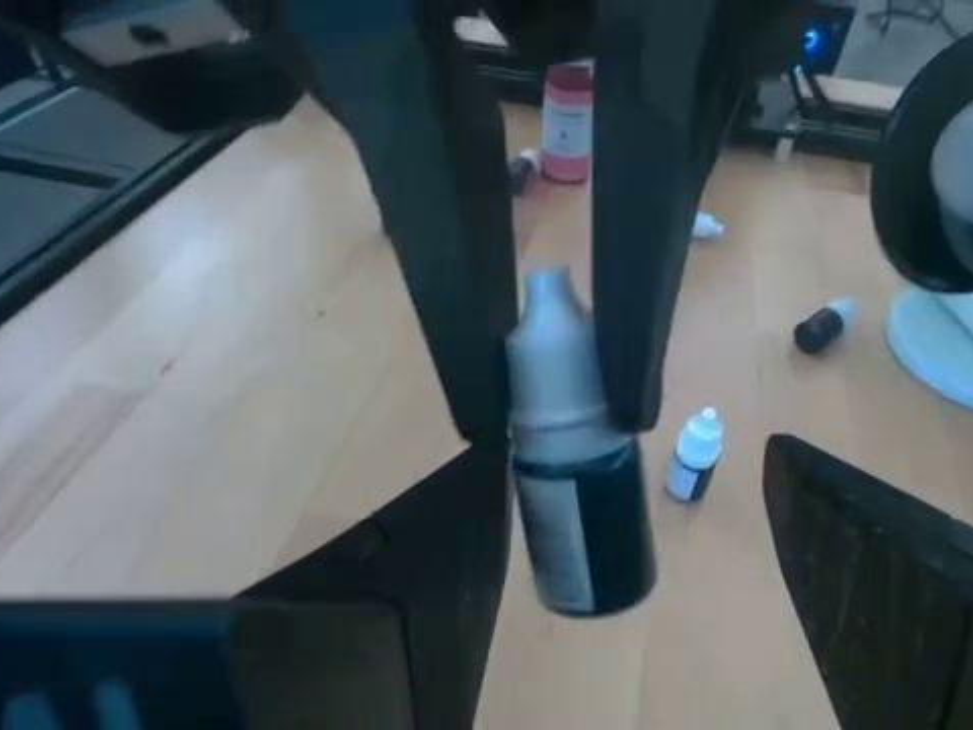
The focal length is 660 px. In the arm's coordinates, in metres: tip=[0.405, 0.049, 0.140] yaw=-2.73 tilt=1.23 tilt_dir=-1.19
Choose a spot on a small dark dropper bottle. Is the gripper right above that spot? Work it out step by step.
Small dark dropper bottle: pixel (576, 471)
Spot straight below the gripper: (646, 474)
Error right in the image ≈ -0.012 m
Error up in the image ≈ -0.010 m
Image right, in the arm's axes = (cos(yaw), sin(yaw)) = (cos(-2.73), sin(-2.73)) = (-0.916, -0.400)
Image up, in the arm's axes = (-sin(yaw), cos(yaw)) = (0.400, -0.916)
Move = error right * image right + error up * image up = -0.012 * (-0.916, -0.400) + (-0.010) * (0.400, -0.916) = (0.007, 0.014) m
New position = tip + move = (0.405, 0.049) + (0.007, 0.014) = (0.412, 0.063) m
Length of the move = sqrt(0.007^2 + 0.014^2) = 0.016 m
Lined up (within 0.02 m)? 0.016 < 0.02, so yes
